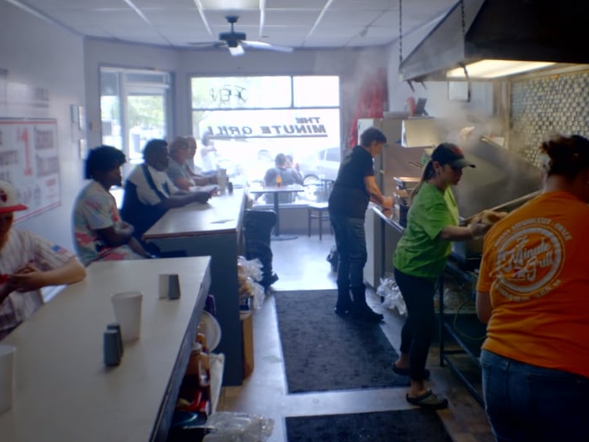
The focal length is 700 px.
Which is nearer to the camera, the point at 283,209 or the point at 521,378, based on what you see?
the point at 521,378

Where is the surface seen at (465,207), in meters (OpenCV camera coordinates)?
(0.99, -0.08, 3.96)

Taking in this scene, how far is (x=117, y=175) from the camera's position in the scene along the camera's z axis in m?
3.93

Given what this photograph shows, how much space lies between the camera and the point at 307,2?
5.95 meters

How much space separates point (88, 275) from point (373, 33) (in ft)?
19.0

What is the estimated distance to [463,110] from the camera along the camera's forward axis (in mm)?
5593

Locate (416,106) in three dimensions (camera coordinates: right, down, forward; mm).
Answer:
(1157, -1086, 6534)

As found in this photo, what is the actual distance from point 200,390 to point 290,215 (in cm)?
765

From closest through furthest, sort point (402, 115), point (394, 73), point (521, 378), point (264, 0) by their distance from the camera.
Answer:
1. point (521, 378)
2. point (264, 0)
3. point (402, 115)
4. point (394, 73)

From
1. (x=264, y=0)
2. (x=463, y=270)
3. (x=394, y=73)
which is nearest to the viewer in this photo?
(x=463, y=270)

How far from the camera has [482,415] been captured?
11.8 feet

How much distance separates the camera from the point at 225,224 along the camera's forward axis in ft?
14.1

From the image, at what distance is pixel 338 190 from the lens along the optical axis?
5.38 meters

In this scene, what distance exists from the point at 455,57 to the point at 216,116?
24.8ft

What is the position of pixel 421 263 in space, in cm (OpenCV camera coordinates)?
(63, 21, 342)

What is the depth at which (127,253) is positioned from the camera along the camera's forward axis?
3.81m

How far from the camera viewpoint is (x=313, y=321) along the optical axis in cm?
551

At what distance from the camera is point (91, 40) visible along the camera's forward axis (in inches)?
336

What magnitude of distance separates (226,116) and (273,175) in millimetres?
1155

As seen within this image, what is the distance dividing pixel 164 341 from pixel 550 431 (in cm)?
111

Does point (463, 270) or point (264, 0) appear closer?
point (463, 270)

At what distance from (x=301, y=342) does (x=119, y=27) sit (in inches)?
173

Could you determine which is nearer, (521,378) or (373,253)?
(521,378)
